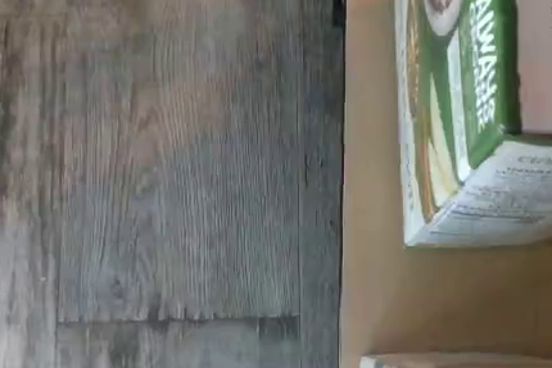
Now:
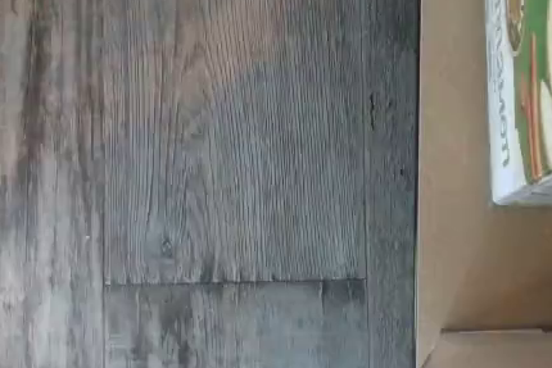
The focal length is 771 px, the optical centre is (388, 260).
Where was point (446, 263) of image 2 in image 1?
[365, 296]
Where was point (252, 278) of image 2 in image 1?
[195, 317]
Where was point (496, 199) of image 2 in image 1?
[406, 241]
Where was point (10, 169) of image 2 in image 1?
out of view
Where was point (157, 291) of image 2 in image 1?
[106, 328]
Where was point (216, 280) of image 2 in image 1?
[162, 318]
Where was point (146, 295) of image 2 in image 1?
[97, 332]
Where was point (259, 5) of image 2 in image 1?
[207, 78]
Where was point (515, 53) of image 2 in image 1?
[414, 120]
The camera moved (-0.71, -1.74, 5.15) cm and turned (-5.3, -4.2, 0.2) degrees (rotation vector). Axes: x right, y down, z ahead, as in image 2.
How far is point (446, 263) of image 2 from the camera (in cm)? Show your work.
Same point in image 1: (365, 296)
Lens distortion: small
With the camera's turn undone = (365, 296) rotated by (5.3, 4.2, -0.2) degrees = (422, 225)
Disparity in y = 225 − 263 = -38 px
Pixels from centre = 225 − 260 = -35 px
Depth = (focal length × move down − pixels from centre × move ahead) ÷ disparity = (771 × (-1.74) − (-35) × 5.15) ÷ (-38) = (-1341.54 − (-180.25)) ÷ (-38) = -1161.29 ÷ (-38) = 30.6 cm
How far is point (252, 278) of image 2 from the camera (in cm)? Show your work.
Same point in image 1: (195, 317)
Lens distortion: small
With the camera's turn undone = (195, 317) rotated by (5.3, 4.2, -0.2) degrees = (255, 246)
Disparity in y = 246 − 278 = -32 px
Pixels from centre = 246 − 260 = -14 px
Depth = (focal length × move down − pixels from centre × move ahead) ÷ disparity = (771 × (-1.74) − (-14) × 5.15) ÷ (-32) = (-1341.54 − (-72.1)) ÷ (-32) = -1269.44 ÷ (-32) = 39.7 cm
